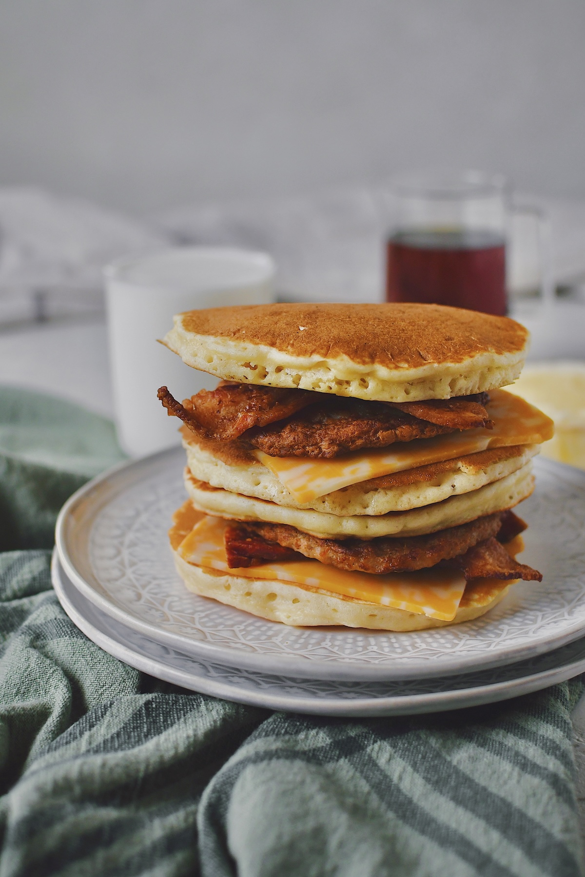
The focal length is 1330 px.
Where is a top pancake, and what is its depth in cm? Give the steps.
Pixel: (355, 348)
Edges: (163, 340), (523, 356)
Apparent span = √((523 − 163)² + (356 − 340)²) = 360 px
Actual span ≈ 10.6 cm
Depth = focal length × actual span ÷ apparent span = 1330 × 10.6 ÷ 360 = 39.2 cm
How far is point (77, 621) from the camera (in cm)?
39.9
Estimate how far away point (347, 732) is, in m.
0.359
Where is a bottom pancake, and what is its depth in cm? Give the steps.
Pixel: (313, 596)
Edges: (179, 573), (492, 607)
Apparent span = √((492 − 179)² + (607 − 573)²) = 315 px
Actual span ≈ 9.5 cm
Depth = focal length × actual span ÷ apparent span = 1330 × 9.5 ÷ 315 = 40.1 cm
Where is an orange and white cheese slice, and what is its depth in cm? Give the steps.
Pixel: (413, 452)
Edges: (282, 482), (550, 418)
Apparent span = √((550 − 282)² + (482 − 418)²) = 276 px
Actual span ≈ 8.2 cm
Depth = focal length × actual span ÷ apparent span = 1330 × 8.2 ÷ 276 = 39.5 cm
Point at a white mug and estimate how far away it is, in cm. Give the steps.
Pixel: (152, 320)
Edges: (118, 439), (208, 246)
Apparent span = √((208 − 118)² + (439 − 246)²) = 213 px
Actual span ≈ 9.1 cm
Depth = focal length × actual span ÷ apparent span = 1330 × 9.1 ÷ 213 = 56.8 cm
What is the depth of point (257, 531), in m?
0.420
